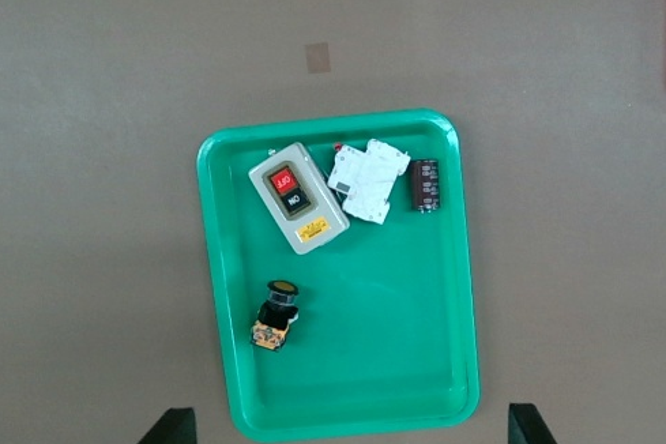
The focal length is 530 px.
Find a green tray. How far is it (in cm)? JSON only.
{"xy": [357, 360], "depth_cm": 57.4}
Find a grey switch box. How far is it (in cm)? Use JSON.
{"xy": [294, 200], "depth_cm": 50.3}
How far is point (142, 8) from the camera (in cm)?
53.3
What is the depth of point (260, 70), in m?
0.539
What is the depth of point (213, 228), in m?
0.530
